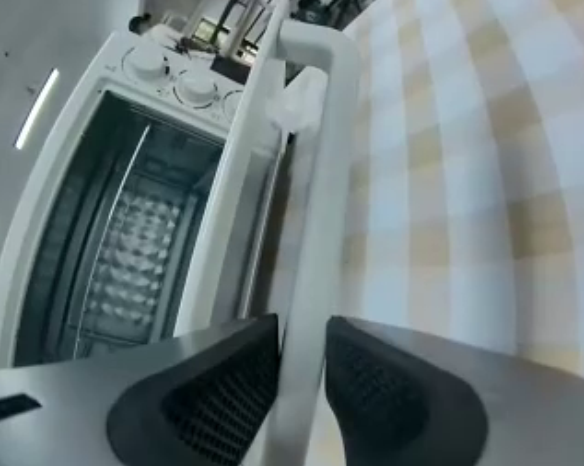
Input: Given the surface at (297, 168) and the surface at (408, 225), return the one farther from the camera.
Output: the surface at (297, 168)
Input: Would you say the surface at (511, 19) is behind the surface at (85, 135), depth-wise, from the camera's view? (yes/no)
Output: no
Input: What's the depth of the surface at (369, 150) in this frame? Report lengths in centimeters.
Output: 24.6 cm
